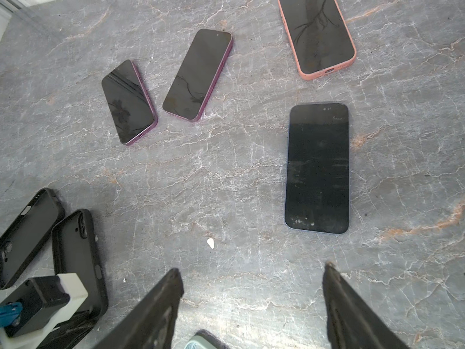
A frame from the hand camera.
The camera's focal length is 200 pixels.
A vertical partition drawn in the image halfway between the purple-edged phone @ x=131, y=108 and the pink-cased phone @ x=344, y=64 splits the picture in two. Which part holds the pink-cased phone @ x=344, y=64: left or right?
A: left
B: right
B
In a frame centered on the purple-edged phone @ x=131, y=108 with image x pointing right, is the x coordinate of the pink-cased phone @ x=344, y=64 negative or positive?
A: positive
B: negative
A
